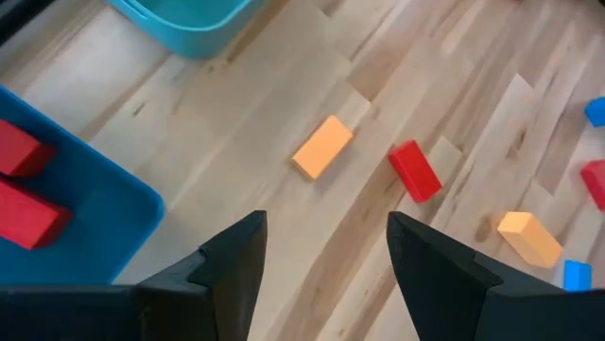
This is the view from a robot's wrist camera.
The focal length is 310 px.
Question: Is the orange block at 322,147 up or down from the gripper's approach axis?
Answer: Down

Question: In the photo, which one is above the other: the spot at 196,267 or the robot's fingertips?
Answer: The robot's fingertips

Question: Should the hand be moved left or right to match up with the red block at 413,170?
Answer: Right

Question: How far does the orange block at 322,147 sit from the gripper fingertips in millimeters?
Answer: 187 mm

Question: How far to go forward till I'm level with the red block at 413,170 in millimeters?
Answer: 202 mm

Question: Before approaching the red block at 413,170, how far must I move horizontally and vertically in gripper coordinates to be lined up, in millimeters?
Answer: Right: 102 mm, down: 50 mm

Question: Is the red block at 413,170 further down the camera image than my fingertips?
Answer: No

